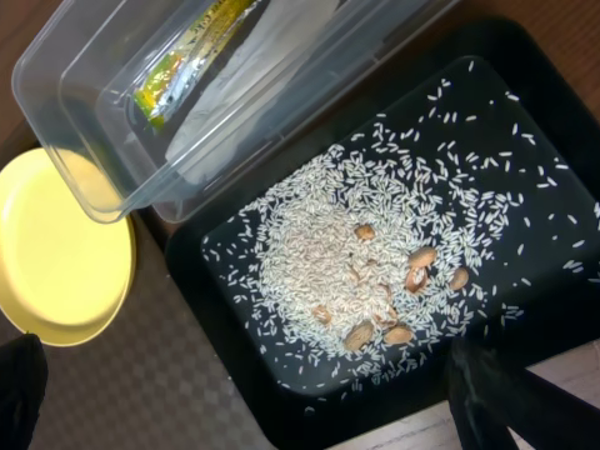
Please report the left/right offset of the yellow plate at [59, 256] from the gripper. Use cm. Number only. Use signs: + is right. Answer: -17.9
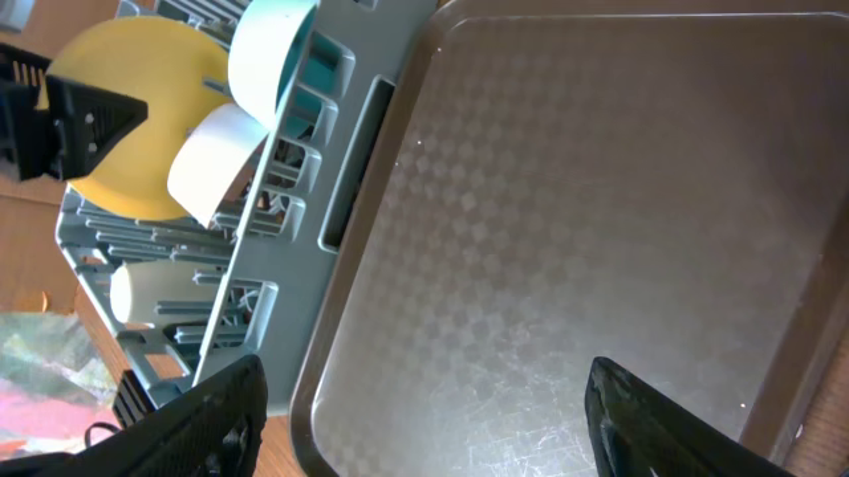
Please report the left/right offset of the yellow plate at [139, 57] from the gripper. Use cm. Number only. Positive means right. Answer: -22.1
